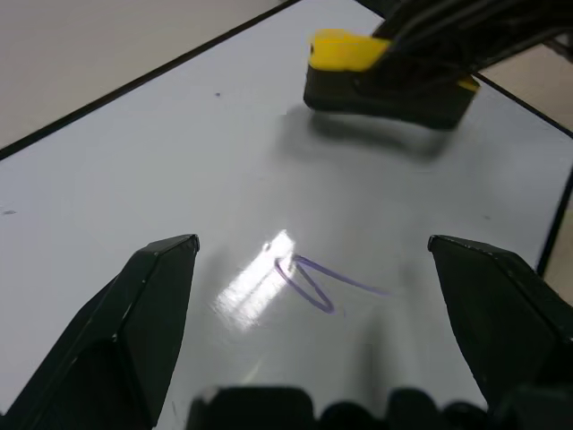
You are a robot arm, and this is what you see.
How far from the camera would you say the spot at (x=417, y=95) is?
Answer: 13.1 centimetres.
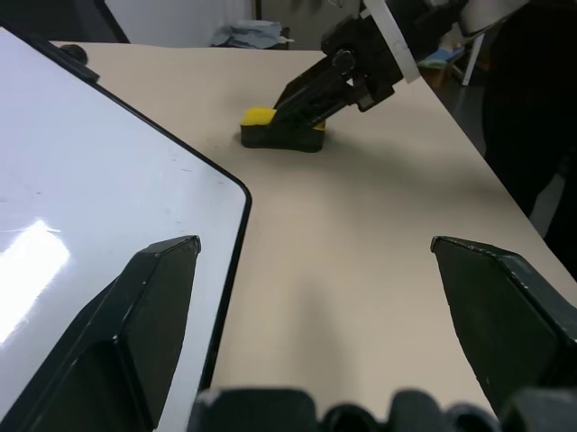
How far from the camera would you say the spot at (x=374, y=156) is?
Answer: 30.5 centimetres.
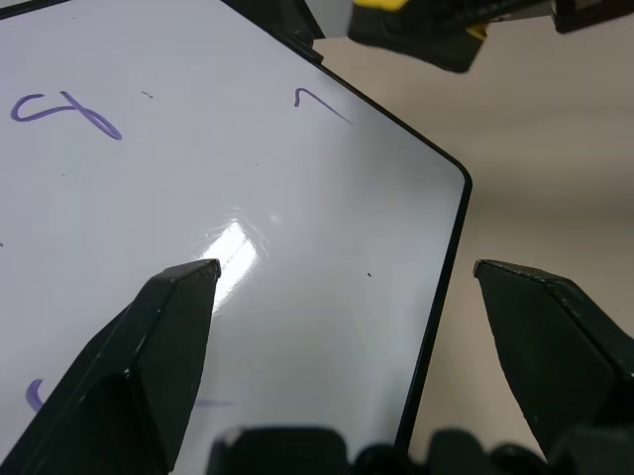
How far from the camera would you say the spot at (x=559, y=330) is?
Answer: 7.0 centimetres.
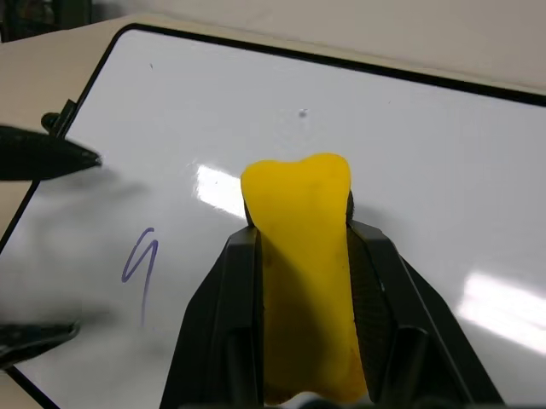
How far from the camera would you say the spot at (x=338, y=218) is?
Answer: 9.4 centimetres.
